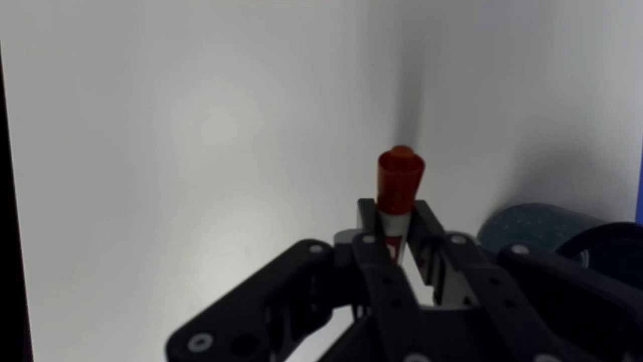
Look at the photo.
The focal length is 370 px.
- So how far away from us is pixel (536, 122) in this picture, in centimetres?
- 28.4 cm
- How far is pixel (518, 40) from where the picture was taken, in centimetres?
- 27.5 cm
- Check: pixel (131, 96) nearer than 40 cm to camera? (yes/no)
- Yes
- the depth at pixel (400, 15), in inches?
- 10.6 in
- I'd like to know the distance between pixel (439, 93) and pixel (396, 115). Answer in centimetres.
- 3.6 cm
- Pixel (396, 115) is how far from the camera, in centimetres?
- 28.0 cm
